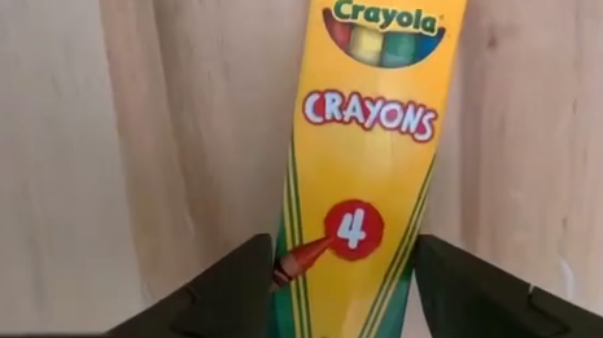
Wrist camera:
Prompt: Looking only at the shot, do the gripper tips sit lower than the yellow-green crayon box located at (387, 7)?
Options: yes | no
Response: yes

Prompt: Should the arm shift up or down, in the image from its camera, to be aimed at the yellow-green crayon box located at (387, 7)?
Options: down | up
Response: up

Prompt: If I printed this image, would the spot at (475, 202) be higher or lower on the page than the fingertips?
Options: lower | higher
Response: higher

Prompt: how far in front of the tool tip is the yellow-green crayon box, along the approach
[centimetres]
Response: 0.7 cm.

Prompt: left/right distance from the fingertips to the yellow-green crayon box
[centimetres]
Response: Right 0.8 cm.

